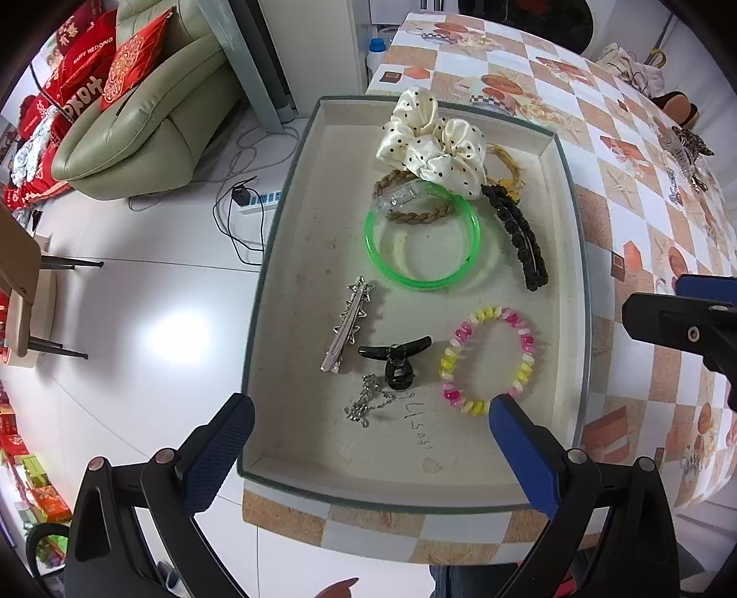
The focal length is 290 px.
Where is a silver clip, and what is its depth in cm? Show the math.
Pixel: (346, 330)
Edge pixels: (332, 372), (364, 279)
Size in the image = √((364 - 332)² + (372 - 279)²) = 98 px
Real size ≈ 6.2 cm
Depth = focal length · real size / size in the image = 290 · 6.2 / 98 = 18.3 cm
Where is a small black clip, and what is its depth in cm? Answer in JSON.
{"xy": [397, 372], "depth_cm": 16.2}
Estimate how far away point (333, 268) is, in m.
0.190
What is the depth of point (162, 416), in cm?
73.5
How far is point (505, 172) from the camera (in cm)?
19.6
